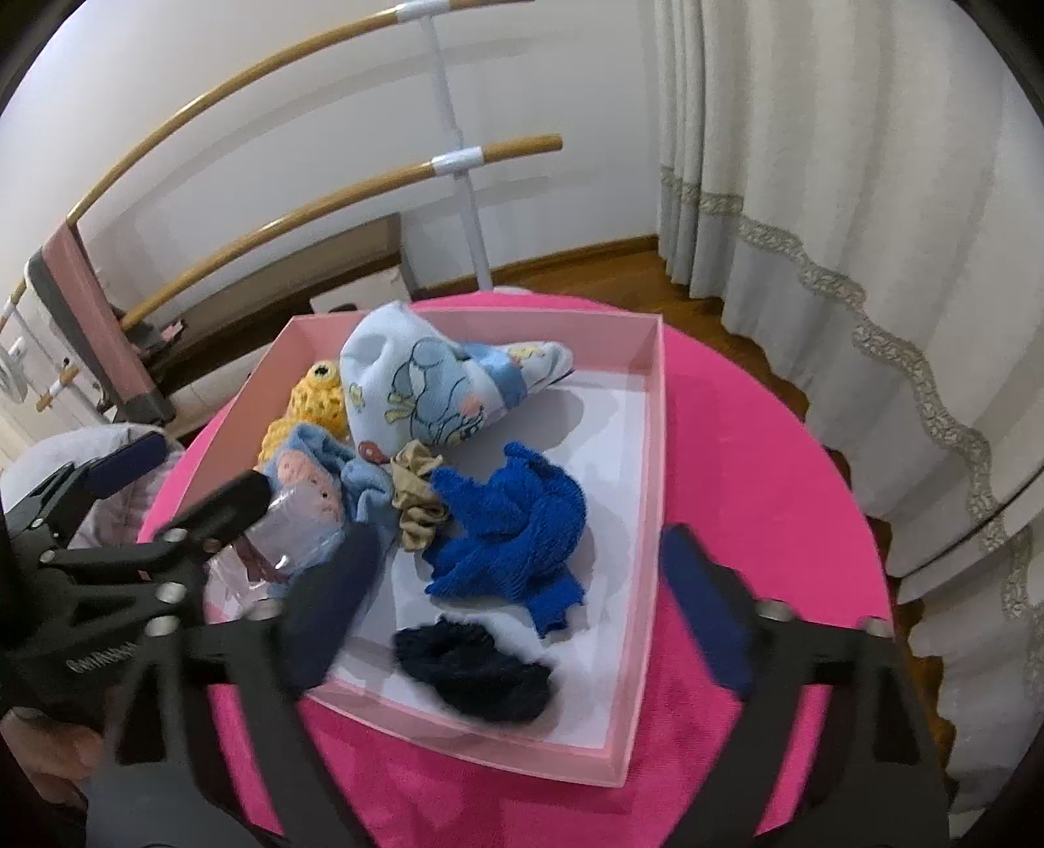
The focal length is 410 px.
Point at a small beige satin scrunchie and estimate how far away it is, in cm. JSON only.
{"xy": [418, 496], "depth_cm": 18.2}
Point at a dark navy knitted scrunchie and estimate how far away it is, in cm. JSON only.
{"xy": [477, 672], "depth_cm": 13.8}
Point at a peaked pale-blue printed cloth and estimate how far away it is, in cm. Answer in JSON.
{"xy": [425, 385], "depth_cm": 19.3}
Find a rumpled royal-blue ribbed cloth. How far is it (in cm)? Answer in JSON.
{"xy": [516, 529], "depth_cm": 16.0}
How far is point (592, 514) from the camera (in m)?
0.200
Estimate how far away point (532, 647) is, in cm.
16.4
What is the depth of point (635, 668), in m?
0.126
